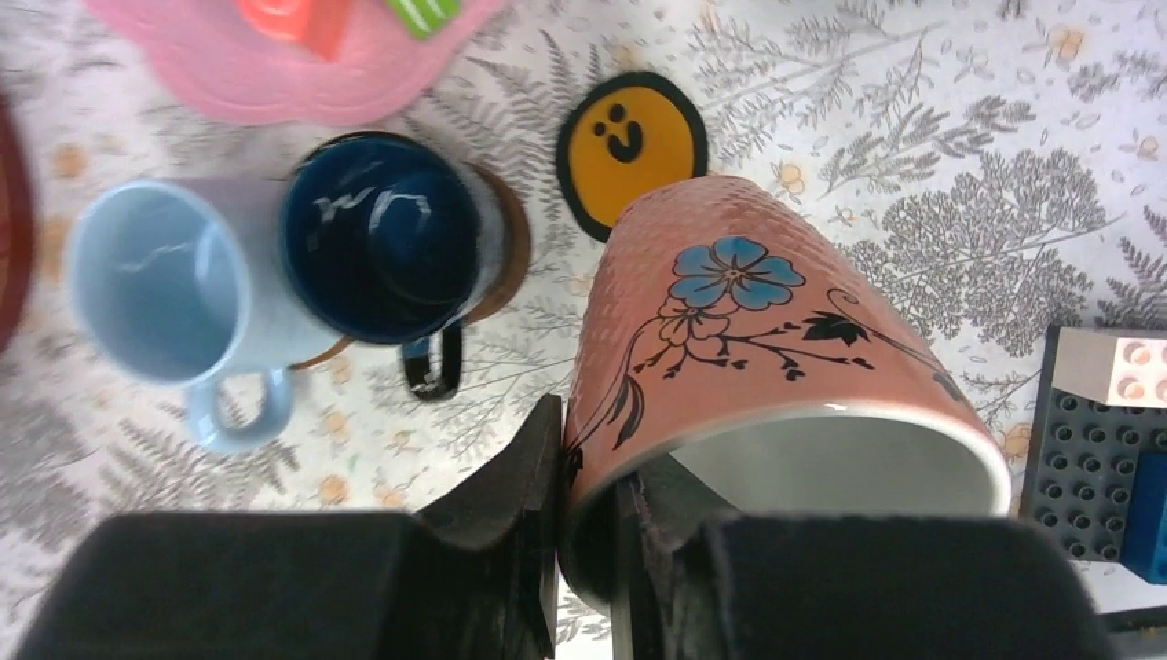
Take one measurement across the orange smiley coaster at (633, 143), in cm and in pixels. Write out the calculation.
Physical size: about 8.3 cm
Edges: (561, 191), (691, 103)
Size in pixels = sqrt((691 - 561)^2 + (191 - 103)^2) = 157 px
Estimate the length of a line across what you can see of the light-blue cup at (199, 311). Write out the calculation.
Physical size: about 9.2 cm
Edges: (99, 348), (286, 281)
Size in pixels = sqrt((286 - 99)^2 + (348 - 281)^2) = 199 px
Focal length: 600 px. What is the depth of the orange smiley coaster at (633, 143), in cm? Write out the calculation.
Distance = focal length * physical size / size in pixels = 600 * 8.3 / 157 = 31.7 cm
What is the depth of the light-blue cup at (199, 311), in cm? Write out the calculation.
Distance = focal length * physical size / size in pixels = 600 * 9.2 / 199 = 27.7 cm
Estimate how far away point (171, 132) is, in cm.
34.3
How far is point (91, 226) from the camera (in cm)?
25.8
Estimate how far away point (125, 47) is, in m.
0.34
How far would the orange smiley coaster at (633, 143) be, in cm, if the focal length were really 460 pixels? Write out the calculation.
Distance = focal length * physical size / size in pixels = 460 * 8.3 / 157 = 24.3 cm
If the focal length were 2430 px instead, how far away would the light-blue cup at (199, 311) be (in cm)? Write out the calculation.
Distance = focal length * physical size / size in pixels = 2430 * 9.2 / 199 = 112.3 cm
